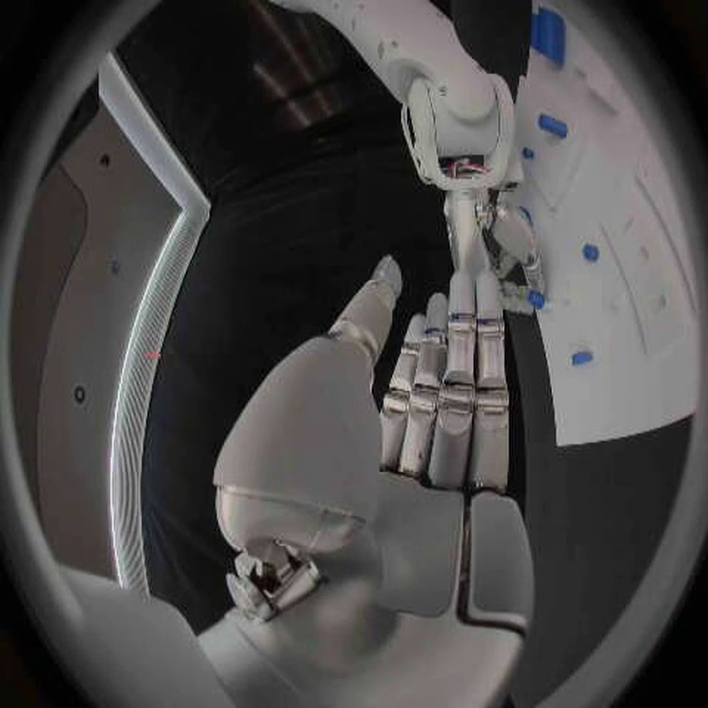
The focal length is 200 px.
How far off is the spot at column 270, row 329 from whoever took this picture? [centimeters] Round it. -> Maybe 80 centimeters.
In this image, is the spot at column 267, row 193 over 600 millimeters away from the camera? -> yes
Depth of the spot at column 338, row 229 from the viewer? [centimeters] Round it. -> About 90 centimeters.
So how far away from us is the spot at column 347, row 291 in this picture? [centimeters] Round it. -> It's about 78 centimeters away.
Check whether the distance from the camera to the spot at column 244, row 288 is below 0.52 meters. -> no
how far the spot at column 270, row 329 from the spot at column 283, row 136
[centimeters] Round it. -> It's about 125 centimeters.
